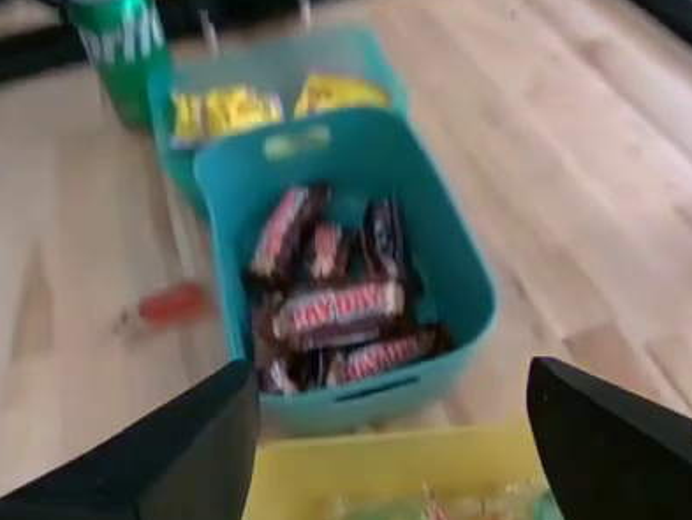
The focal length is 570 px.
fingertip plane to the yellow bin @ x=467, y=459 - 14 centimetres
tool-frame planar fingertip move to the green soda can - 19 centimetres to the left, 10 centimetres up
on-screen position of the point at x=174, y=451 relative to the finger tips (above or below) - below
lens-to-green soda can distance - 43 centimetres
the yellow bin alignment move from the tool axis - 5 centimetres to the right, 12 centimetres down
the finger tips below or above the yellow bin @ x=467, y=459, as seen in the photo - above
